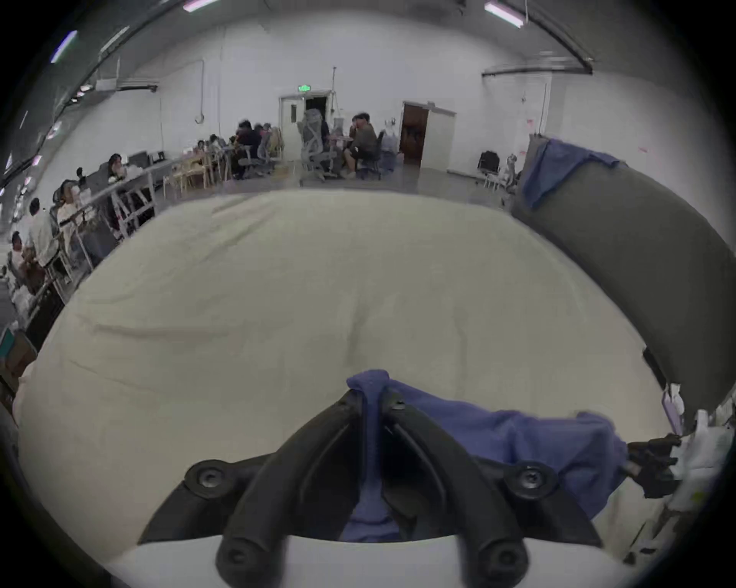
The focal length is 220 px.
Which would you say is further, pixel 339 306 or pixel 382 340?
pixel 339 306

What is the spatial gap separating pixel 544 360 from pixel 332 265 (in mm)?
472

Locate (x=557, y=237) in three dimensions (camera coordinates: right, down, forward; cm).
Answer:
(88.2, -26.7, 74.8)

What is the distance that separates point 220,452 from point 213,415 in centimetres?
5.1

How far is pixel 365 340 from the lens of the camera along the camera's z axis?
0.32 meters

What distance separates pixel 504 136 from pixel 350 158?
19.964ft

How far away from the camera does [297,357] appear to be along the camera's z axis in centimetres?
28.9

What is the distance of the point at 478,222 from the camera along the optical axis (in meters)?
0.83

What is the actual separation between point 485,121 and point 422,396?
8.31m

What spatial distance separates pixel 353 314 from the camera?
1.192 feet

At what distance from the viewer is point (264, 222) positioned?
2.083 feet

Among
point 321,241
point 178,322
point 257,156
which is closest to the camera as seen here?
point 178,322

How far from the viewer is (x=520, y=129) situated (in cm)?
480.5

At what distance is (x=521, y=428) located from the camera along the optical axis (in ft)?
0.48

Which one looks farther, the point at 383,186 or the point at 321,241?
the point at 383,186

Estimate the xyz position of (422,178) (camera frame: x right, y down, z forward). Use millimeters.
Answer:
(1307, -2810, 4686)

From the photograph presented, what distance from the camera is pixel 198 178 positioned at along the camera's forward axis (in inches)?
131.45

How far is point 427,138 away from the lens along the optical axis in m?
5.43

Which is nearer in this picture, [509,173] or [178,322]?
[178,322]

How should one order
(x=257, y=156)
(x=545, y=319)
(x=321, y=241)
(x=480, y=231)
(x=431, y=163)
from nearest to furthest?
(x=545, y=319) < (x=321, y=241) < (x=480, y=231) < (x=257, y=156) < (x=431, y=163)

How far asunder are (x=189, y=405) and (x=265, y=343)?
0.15 meters

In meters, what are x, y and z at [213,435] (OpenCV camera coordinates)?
(-0.187, 0.170, 0.184)

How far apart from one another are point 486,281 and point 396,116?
6.83 m
